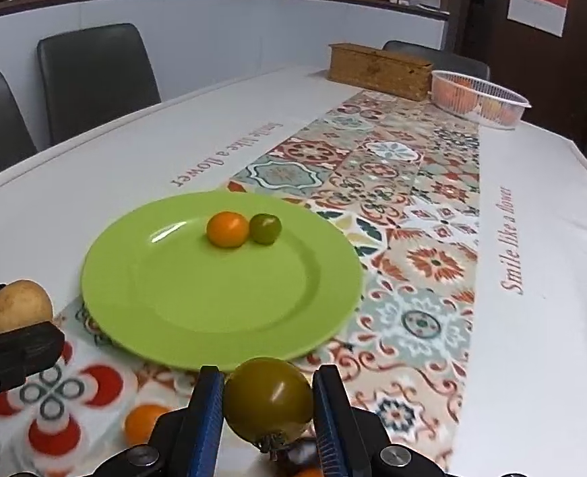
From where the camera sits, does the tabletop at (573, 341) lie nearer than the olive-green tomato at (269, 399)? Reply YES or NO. NO
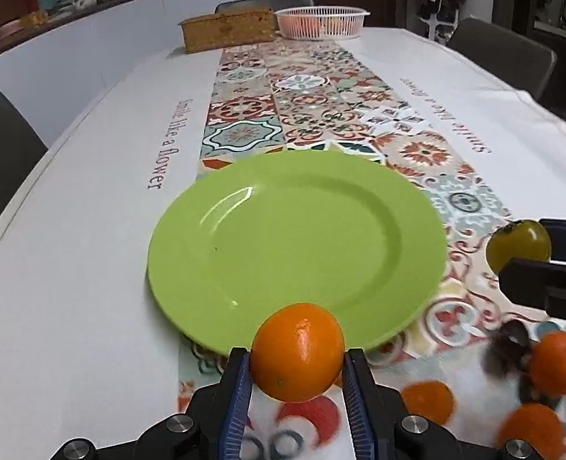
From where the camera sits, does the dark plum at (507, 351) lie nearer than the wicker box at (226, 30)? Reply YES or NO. YES
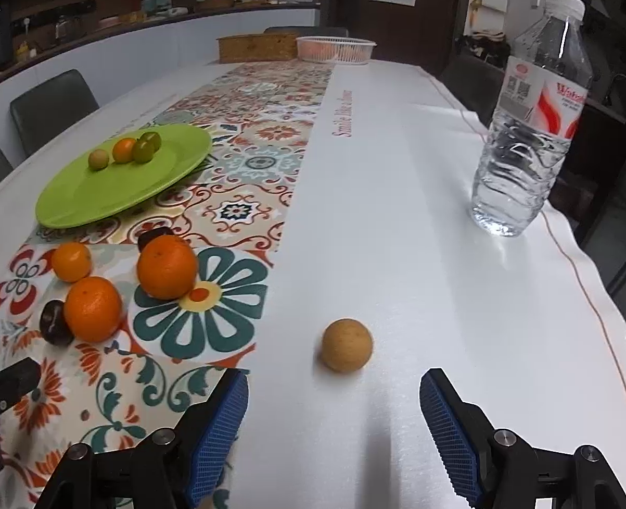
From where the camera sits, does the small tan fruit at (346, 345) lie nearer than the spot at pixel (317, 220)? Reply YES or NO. YES
